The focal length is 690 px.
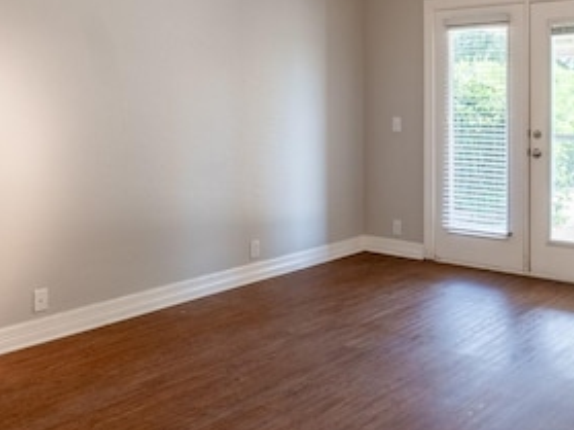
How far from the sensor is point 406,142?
599 cm

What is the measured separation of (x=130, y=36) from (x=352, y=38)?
2.19 metres

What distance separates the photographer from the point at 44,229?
4.37 meters

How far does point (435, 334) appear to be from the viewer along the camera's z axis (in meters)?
4.12

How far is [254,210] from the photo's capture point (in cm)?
546

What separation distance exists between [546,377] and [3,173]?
3101mm

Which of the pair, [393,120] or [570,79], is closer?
[570,79]

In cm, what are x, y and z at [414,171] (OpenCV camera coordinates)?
(112, -38, 596)

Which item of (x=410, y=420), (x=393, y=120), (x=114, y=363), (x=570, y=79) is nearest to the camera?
(x=410, y=420)

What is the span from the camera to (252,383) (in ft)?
11.8

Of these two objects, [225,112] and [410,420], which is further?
[225,112]

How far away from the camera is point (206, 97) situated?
5029mm

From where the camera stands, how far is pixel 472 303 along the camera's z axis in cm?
468

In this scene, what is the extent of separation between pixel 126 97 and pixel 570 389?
124 inches

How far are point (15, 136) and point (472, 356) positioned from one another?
2.80 metres

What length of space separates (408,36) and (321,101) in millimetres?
953

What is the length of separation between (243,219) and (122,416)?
2.25 m

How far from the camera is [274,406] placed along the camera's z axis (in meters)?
3.32

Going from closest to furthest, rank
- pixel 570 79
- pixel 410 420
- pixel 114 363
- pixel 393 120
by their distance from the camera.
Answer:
pixel 410 420 → pixel 114 363 → pixel 570 79 → pixel 393 120

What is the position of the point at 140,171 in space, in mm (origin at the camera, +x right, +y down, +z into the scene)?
(-911, -296, 4752)

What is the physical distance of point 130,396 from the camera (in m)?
3.57

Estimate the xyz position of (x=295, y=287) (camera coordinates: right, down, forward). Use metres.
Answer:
(0.09, 0.52, 5.31)

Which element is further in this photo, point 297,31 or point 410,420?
point 297,31
